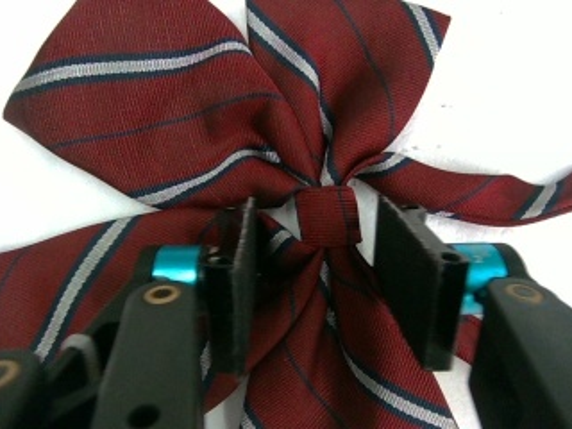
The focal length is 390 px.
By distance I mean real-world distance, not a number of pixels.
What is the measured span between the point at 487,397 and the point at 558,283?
0.068 meters

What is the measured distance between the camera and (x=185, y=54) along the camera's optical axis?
0.356 ft

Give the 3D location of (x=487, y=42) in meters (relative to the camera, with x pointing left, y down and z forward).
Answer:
(-0.061, -0.053, 0.119)

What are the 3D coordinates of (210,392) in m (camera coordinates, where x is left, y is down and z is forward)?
(0.017, 0.040, 0.087)

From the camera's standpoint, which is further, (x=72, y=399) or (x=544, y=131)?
(x=544, y=131)

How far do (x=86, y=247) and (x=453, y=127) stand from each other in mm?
111

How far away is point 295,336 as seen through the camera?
0.324 ft

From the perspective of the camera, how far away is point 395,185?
0.322 ft

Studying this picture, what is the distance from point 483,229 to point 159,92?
0.101 meters

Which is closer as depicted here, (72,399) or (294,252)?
(72,399)

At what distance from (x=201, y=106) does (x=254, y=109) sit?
16mm

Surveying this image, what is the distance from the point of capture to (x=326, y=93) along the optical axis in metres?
0.111

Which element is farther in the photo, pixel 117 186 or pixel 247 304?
pixel 117 186

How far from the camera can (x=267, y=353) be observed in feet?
0.320

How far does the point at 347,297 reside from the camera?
0.090 meters

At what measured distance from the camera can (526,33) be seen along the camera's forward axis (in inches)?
4.74

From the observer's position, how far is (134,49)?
10.6 cm
